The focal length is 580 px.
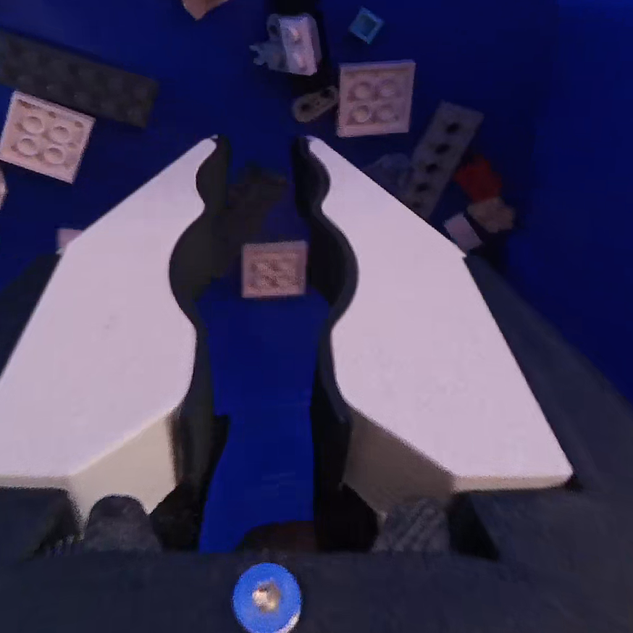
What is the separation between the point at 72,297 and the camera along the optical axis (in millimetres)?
85

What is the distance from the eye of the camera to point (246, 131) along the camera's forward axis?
0.601 feet

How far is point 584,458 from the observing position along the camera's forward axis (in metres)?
0.075

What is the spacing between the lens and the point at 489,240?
23.0cm

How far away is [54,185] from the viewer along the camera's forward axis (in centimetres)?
18.5

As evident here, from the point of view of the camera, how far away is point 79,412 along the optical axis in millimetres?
72

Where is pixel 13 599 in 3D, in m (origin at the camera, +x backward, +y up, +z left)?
(-0.054, -0.023, 0.027)

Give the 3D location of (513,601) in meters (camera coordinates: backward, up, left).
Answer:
(-0.059, -0.024, -0.017)

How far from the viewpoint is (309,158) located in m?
0.123

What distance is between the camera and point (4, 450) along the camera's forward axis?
0.067m

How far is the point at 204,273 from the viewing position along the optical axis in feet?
0.356
